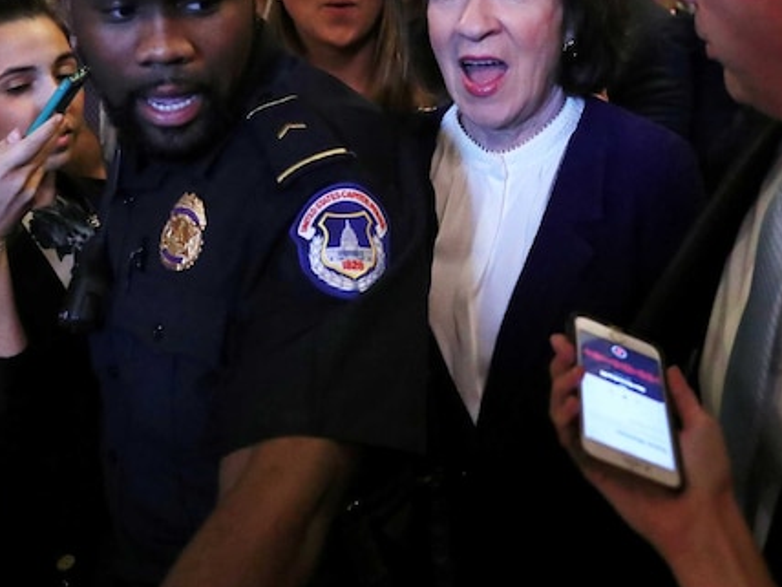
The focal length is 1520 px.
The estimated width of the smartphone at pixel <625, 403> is 6.6 cm.
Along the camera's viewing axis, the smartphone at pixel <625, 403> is 108.8 cm out.
